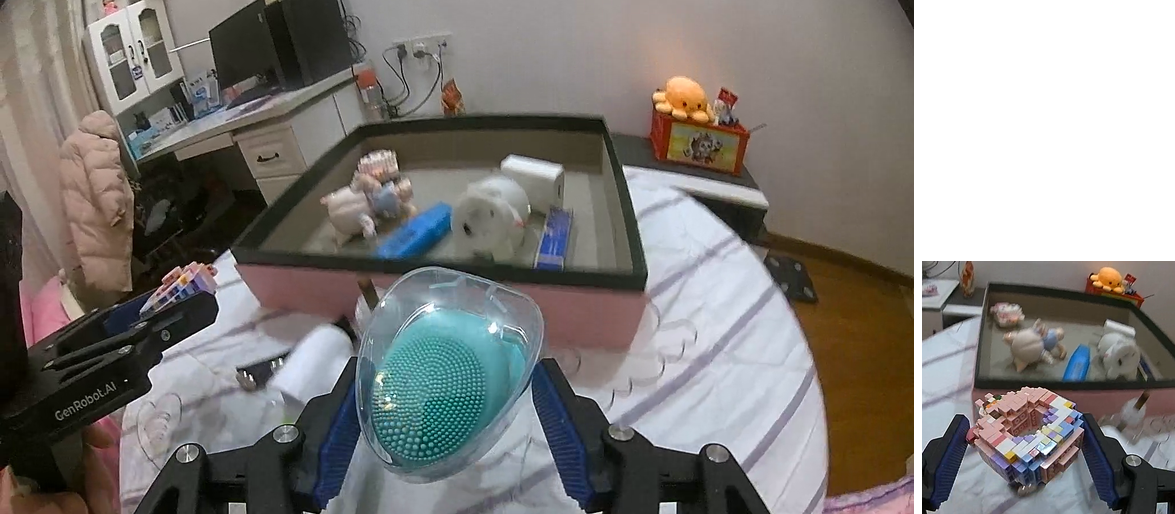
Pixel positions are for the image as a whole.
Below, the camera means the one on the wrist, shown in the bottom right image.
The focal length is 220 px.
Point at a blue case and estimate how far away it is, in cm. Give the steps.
Position in the image: (1077, 364)
Opposite edges: (1068, 361), (1089, 367)
Span in the image = √((1089 − 1068)² + (367 − 361)²) = 22 px
Actual span ≈ 2.8 cm
Depth = focal length × actual span ÷ span in the image = 220 × 2.8 ÷ 22 = 28.0 cm
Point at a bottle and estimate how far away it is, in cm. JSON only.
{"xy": [1134, 416], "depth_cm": 17.4}
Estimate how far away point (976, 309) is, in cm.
106.2
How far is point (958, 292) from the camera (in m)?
1.201
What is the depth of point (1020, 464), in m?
0.085
